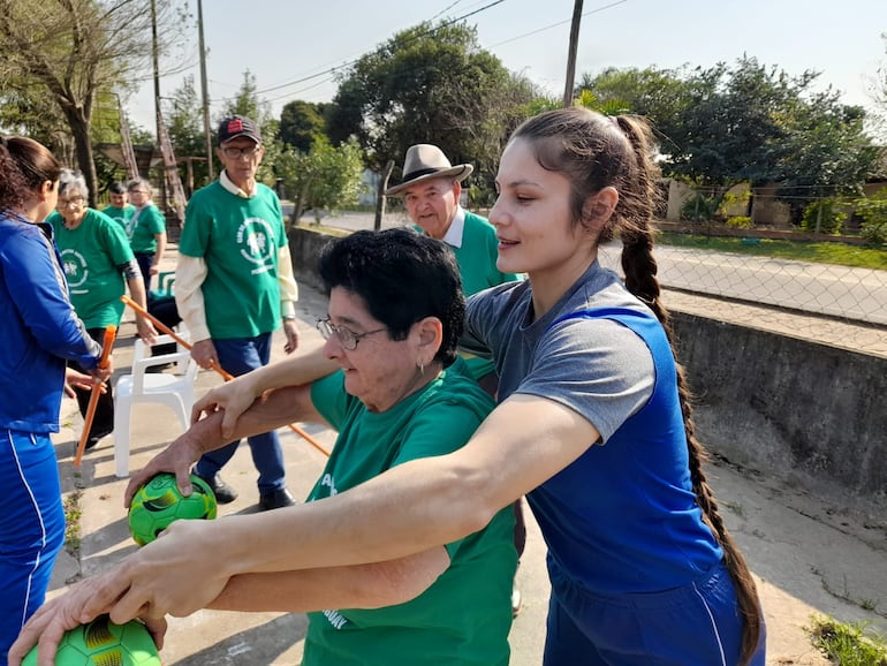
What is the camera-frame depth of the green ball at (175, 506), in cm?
161.9
